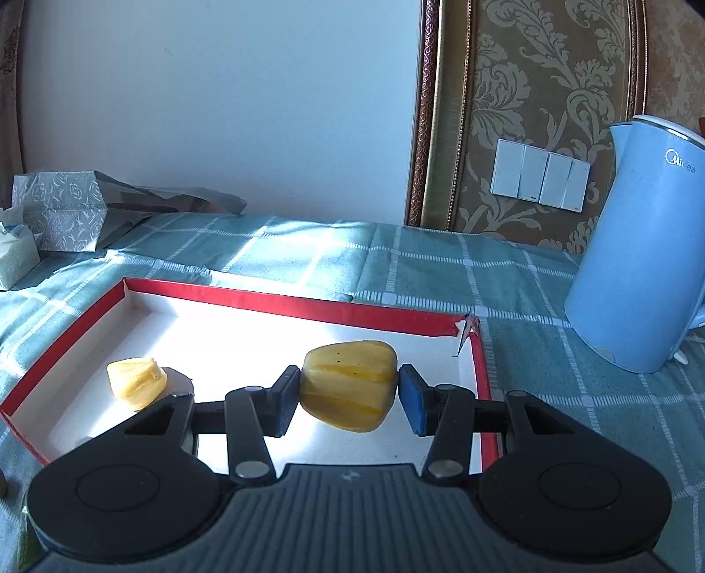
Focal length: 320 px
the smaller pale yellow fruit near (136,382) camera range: 17.4 cm.
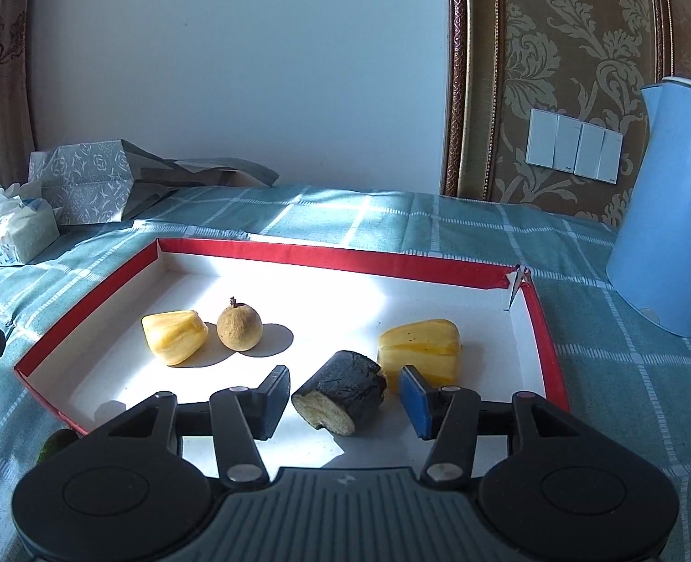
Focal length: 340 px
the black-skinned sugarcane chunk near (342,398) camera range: 14.4 cm.
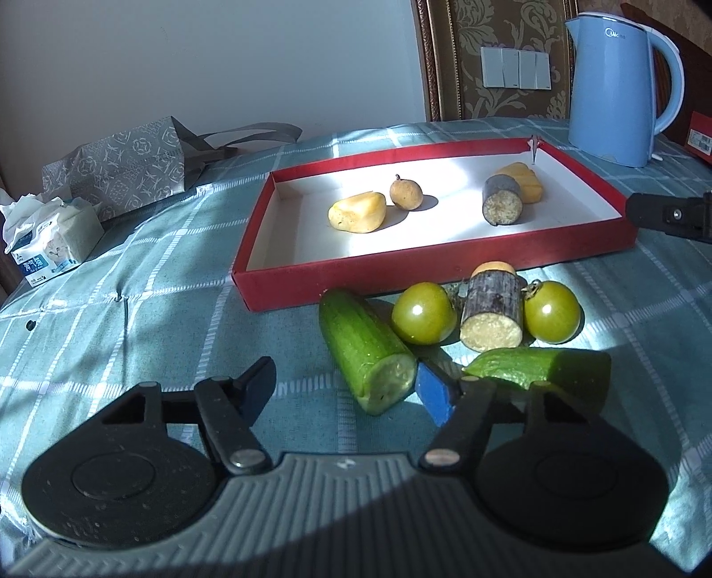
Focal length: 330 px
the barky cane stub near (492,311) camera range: 14.9 cm.
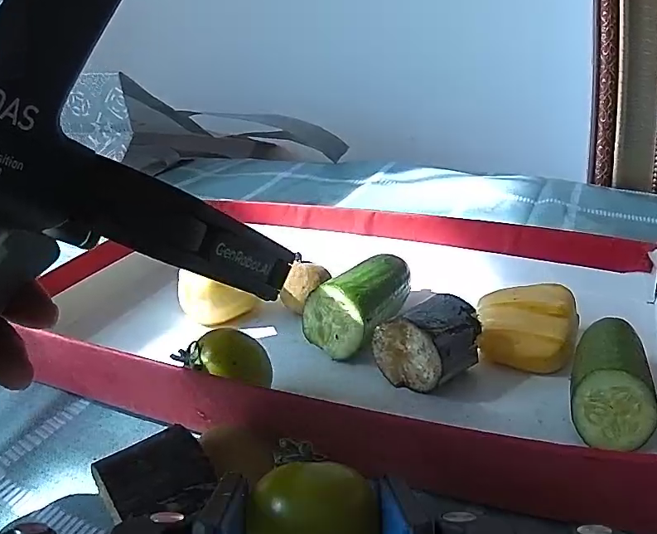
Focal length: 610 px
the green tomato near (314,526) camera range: 12.0 cm.
